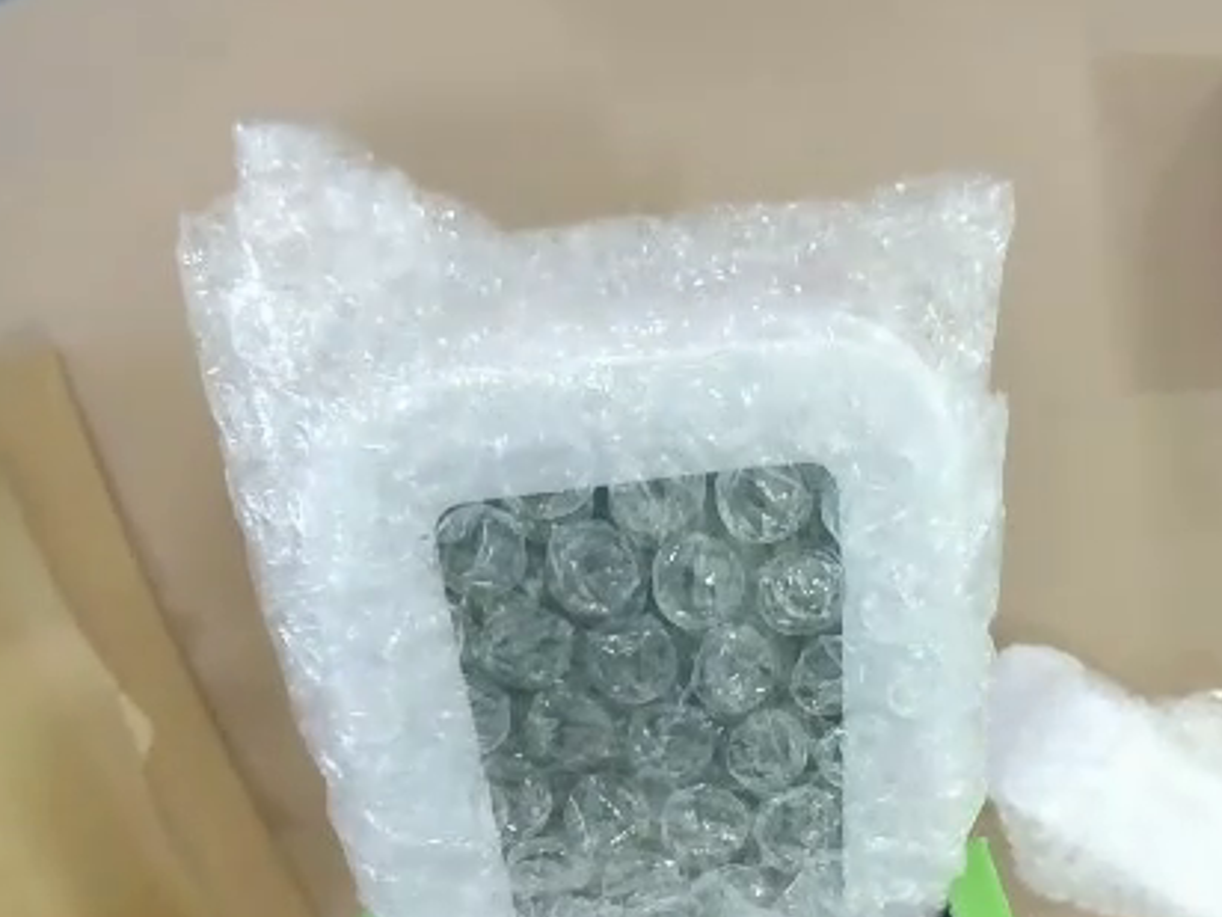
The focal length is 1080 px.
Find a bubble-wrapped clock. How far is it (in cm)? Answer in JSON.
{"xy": [621, 505], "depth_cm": 10.1}
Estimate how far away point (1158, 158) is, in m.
0.372
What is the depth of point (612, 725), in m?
0.110
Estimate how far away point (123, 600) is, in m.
0.324
